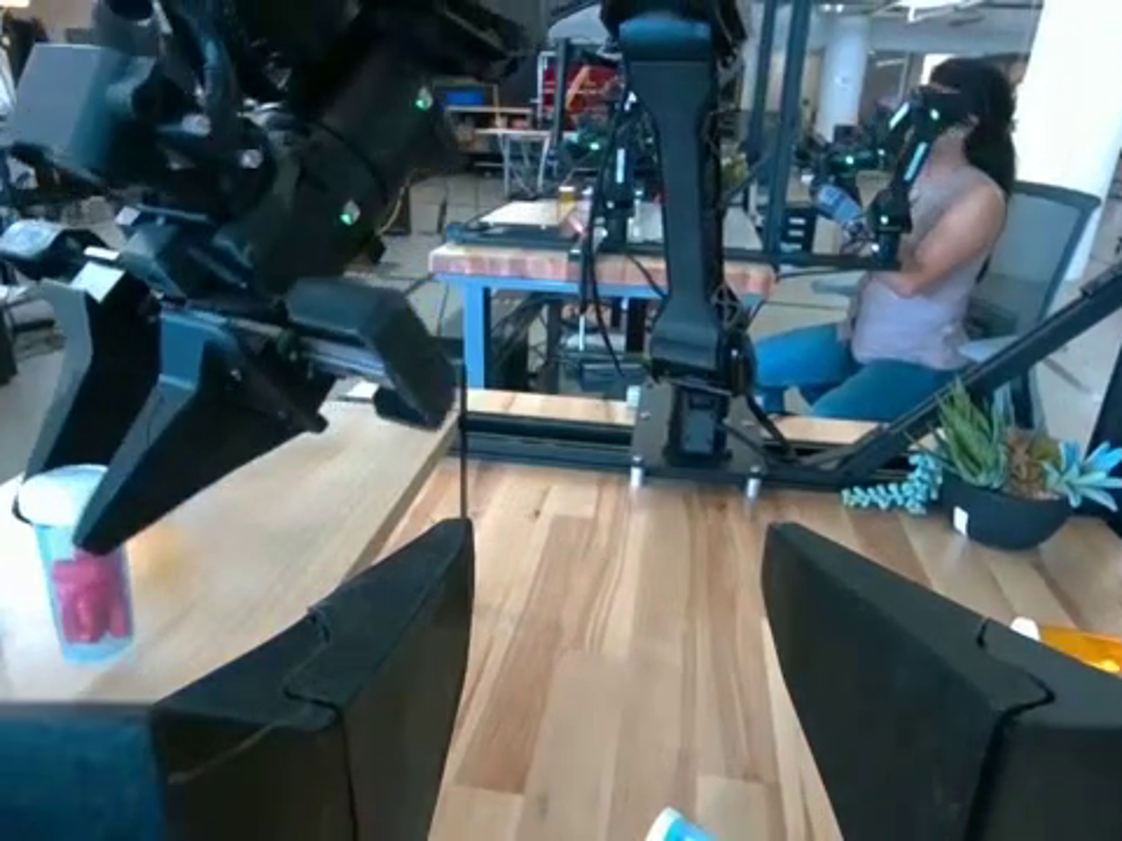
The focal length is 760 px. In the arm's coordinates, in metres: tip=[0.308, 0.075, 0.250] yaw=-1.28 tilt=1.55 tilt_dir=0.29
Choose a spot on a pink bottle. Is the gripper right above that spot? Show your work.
Pink bottle: pixel (87, 592)
Spot straight below the gripper: below the picture
Offset right in the picture: about -0.163 m
Offset up in the picture: about 0.111 m
Picture right, in the arm's axes = (cos(yaw), sin(yaw)) = (cos(-1.28), sin(-1.28)) = (0.287, -0.958)
Picture up, in the arm's axes = (-sin(yaw), cos(yaw)) = (0.958, 0.287)
Move = offset right * picture right + offset up * picture up = -0.163 * (0.287, -0.958) + 0.111 * (0.958, 0.287) = (0.060, 0.188) m
Goal = tip + move = (0.308, 0.075) + (0.060, 0.188) = (0.368, 0.263) m
Distance to move = sqrt(0.060^2 + 0.188^2) = 0.197 m
Lined up (within 0.02 m)? 0.197 >= 0.02, so no
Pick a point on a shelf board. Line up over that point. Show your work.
Shelf board: pixel (202, 601)
Spot straight below the gripper: below the picture
Offset right in the picture: about -0.150 m
Offset up in the picture: about 0.155 m
Picture right, in the arm's axes = (cos(yaw), sin(yaw)) = (cos(-1.28), sin(-1.28)) = (0.287, -0.958)
Picture up, in the arm's axes = (-sin(yaw), cos(yaw)) = (0.958, 0.287)
Move = offset right * picture right + offset up * picture up = -0.150 * (0.287, -0.958) + 0.155 * (0.958, 0.287) = (0.105, 0.188) m
Goal = tip + move = (0.308, 0.075) + (0.105, 0.188) = (0.413, 0.263) m
Distance to move = sqrt(0.105^2 + 0.188^2) = 0.215 m
Already lined up (within 0.02 m)? 0.215 >= 0.02, so no
